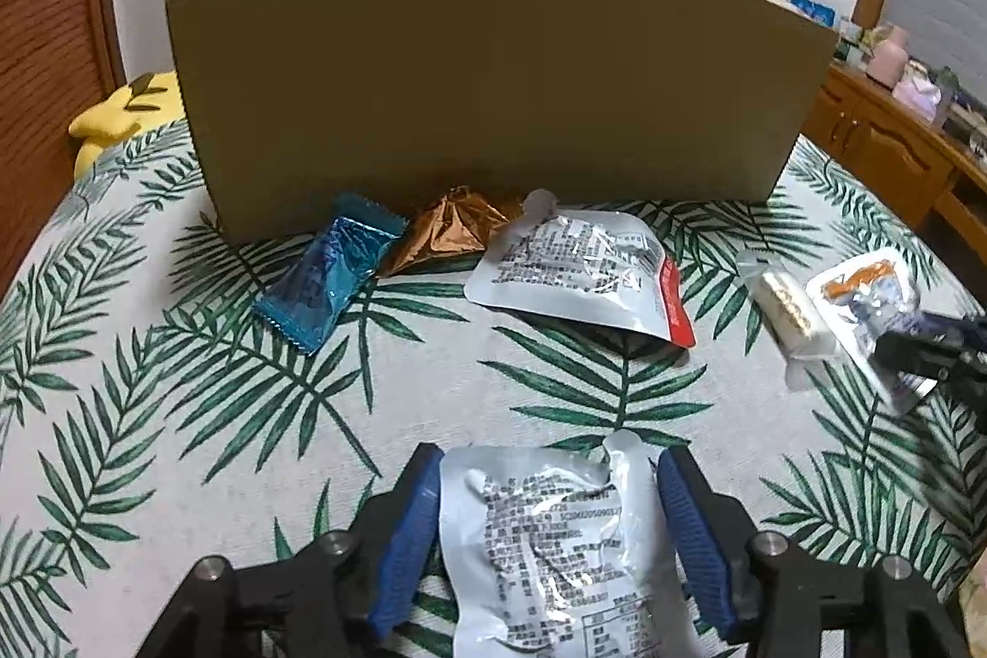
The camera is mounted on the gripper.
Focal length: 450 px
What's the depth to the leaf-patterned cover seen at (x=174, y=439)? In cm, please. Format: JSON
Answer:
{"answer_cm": 11.1}
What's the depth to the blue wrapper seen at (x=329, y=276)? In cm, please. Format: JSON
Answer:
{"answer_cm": 15.2}
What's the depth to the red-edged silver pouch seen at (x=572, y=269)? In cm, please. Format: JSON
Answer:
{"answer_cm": 16.5}
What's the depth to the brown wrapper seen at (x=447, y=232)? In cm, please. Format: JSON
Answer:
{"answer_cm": 17.6}
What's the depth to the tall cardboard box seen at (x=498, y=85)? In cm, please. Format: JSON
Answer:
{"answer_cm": 15.5}
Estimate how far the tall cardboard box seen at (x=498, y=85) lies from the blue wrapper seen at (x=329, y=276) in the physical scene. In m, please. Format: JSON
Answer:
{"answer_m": 0.097}
